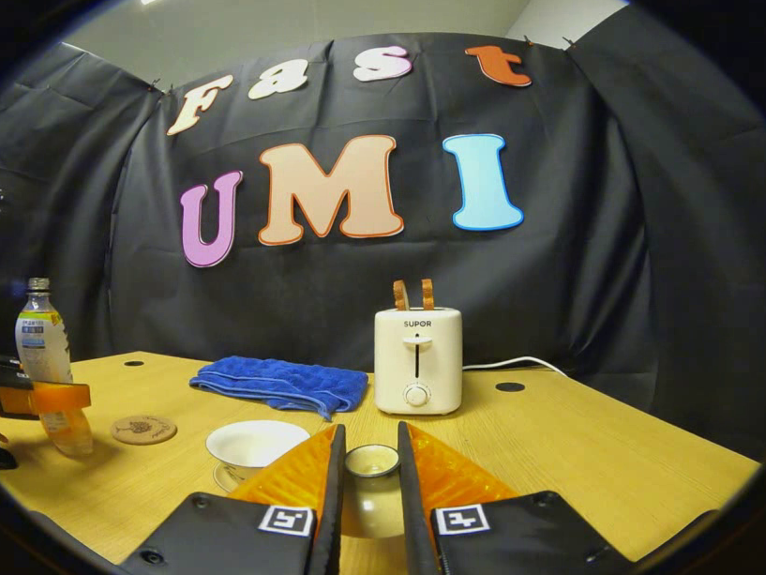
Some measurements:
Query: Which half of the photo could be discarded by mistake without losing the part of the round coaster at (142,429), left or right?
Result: right
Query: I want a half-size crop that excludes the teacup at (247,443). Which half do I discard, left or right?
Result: left
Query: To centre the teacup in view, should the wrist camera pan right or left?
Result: left
